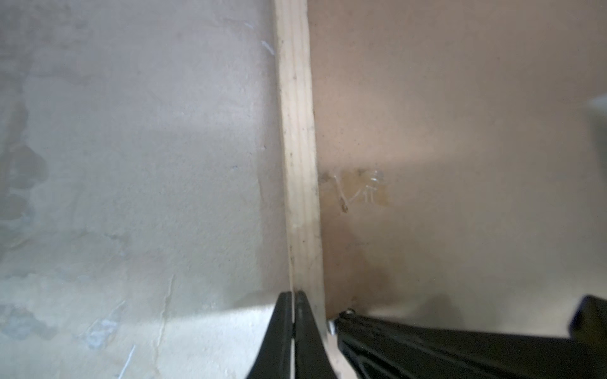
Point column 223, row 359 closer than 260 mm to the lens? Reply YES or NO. YES.
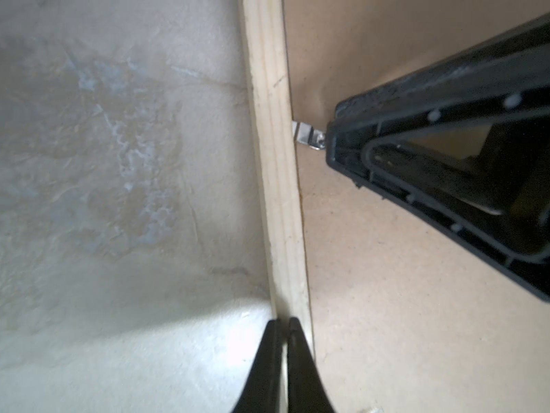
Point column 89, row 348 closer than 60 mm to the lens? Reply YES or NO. NO.
